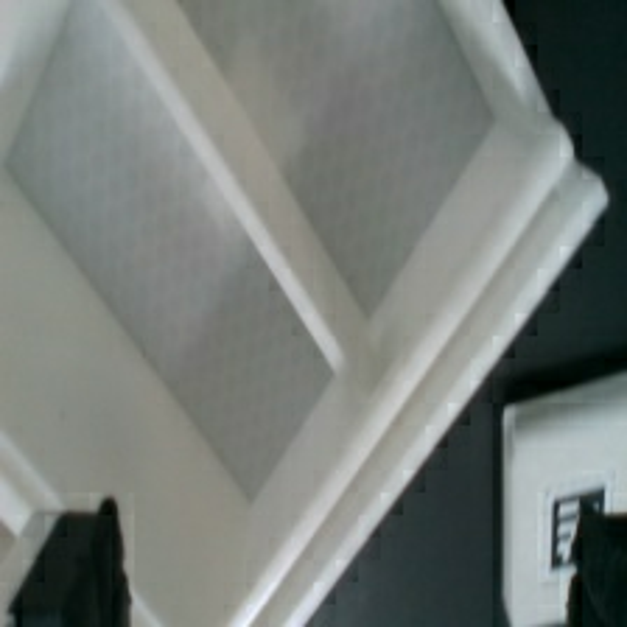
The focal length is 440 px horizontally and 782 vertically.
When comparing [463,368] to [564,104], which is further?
[564,104]

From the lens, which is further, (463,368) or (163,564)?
(163,564)

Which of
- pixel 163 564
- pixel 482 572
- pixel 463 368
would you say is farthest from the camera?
pixel 482 572

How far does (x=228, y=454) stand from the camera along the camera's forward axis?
0.180 metres

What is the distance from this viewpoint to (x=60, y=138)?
15.2 centimetres

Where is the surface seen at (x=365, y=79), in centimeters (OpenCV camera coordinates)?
(1.6, -4.3, 14.9)

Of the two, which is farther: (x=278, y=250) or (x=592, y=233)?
(x=592, y=233)

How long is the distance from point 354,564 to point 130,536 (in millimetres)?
95

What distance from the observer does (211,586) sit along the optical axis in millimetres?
155

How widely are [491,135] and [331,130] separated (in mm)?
54

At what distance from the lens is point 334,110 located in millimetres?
151

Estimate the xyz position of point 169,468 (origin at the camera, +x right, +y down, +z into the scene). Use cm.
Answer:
(-5.5, 3.3, 16.3)

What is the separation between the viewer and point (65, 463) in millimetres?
130

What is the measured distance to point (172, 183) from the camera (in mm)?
156

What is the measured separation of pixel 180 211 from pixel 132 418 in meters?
0.045

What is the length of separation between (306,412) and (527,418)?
0.290 feet

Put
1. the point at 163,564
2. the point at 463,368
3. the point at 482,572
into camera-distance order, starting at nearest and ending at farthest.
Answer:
the point at 463,368 < the point at 163,564 < the point at 482,572

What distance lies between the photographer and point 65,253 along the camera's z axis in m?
0.161

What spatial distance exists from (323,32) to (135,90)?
64 millimetres

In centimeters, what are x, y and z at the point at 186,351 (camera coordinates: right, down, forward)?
(-5.1, 0.9, 17.0)

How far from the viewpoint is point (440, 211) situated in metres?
0.158

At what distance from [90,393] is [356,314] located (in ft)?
0.303

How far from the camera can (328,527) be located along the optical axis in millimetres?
125
